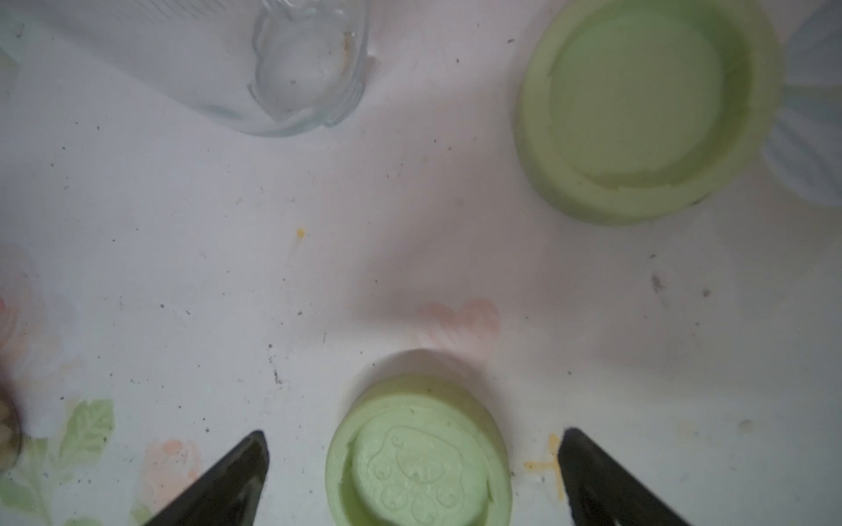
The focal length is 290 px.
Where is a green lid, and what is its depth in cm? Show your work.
Position in the image: (416, 468)
Opposite edges: (328, 450), (505, 450)
Apparent size = 505 - 328 = 177 px
Real size ≈ 7.6 cm
Distance = focal length · real size / apparent size = 290 · 7.6 / 177 = 12.5 cm
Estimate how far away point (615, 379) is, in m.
0.121
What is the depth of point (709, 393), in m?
0.115
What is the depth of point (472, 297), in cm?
13.1
